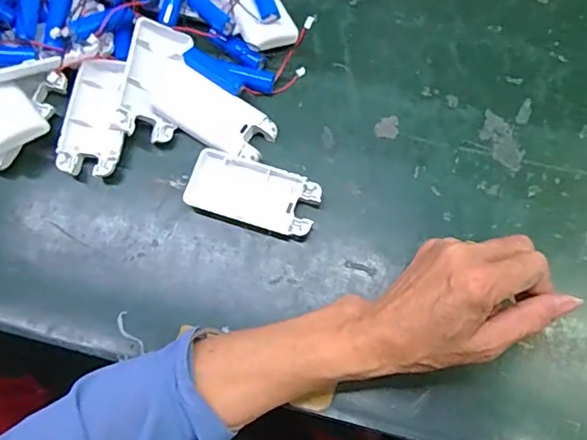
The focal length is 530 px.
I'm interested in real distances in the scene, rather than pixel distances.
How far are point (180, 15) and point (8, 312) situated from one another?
0.834ft

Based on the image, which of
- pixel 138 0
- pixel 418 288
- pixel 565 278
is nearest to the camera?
pixel 418 288

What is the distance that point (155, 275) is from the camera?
0.39 meters

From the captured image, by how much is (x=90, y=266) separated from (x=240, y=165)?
0.13 m

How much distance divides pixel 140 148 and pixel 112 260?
0.294ft

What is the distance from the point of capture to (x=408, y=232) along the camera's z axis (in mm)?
389

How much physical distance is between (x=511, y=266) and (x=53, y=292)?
0.31 metres

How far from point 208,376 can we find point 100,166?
178mm

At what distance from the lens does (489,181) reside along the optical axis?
399 millimetres

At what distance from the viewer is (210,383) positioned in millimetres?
326

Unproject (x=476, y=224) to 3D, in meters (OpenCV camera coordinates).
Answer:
(0.137, 0.003, 0.390)

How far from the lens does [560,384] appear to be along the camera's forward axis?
1.174ft

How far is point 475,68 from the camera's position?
0.43 meters

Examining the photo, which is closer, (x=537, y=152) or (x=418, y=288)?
(x=418, y=288)

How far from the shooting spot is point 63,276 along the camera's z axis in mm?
393

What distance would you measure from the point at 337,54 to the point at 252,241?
0.17 metres

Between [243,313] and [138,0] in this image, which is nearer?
[243,313]

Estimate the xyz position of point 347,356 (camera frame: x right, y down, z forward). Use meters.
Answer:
(0.033, 0.084, 0.325)

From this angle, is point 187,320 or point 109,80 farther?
point 109,80

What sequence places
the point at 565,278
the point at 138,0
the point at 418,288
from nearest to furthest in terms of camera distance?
the point at 418,288, the point at 565,278, the point at 138,0

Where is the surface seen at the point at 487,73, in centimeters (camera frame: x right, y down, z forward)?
(15.7, -11.9, 42.4)

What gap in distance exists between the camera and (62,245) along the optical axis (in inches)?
15.80

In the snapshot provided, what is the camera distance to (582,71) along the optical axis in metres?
0.42
